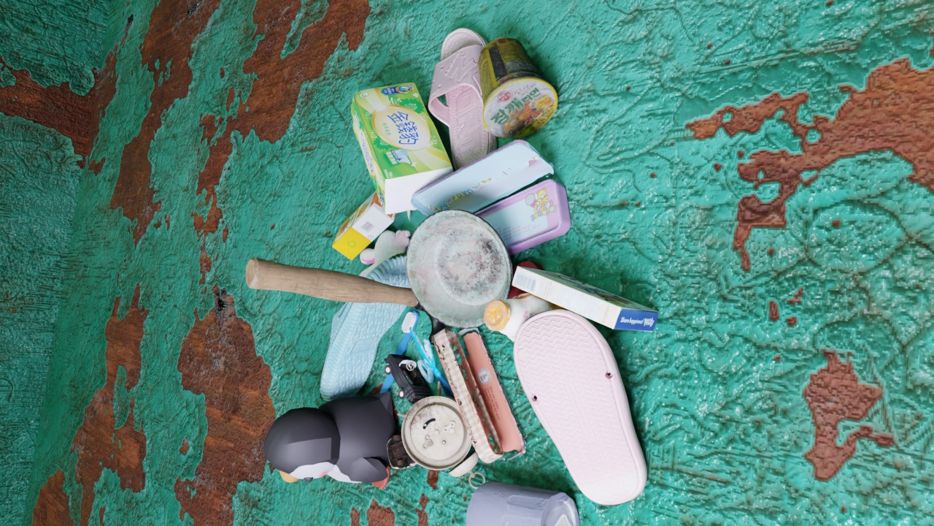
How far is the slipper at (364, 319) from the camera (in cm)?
101.8
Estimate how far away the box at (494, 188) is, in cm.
89.3
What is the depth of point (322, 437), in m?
0.90
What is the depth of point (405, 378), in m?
0.95
